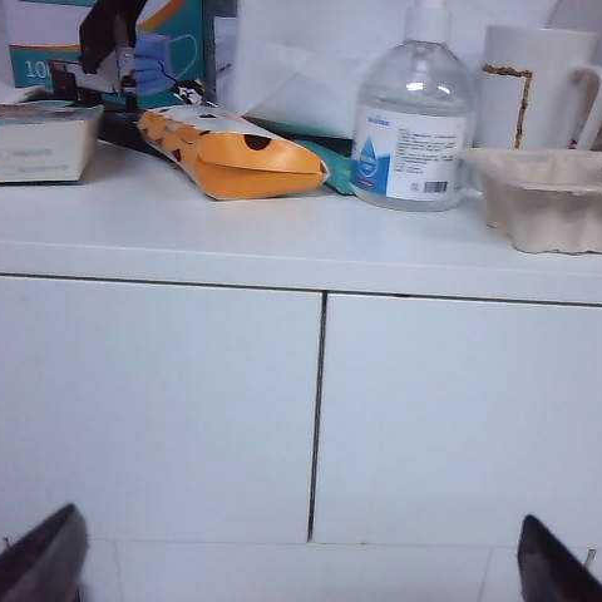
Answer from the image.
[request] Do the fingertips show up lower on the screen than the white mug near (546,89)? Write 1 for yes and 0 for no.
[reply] 1
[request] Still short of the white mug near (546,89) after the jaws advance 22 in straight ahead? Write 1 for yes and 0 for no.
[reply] 0
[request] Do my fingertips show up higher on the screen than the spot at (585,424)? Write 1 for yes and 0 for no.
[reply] 0
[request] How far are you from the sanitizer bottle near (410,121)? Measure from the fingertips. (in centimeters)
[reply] 31
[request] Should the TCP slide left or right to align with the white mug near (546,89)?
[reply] right
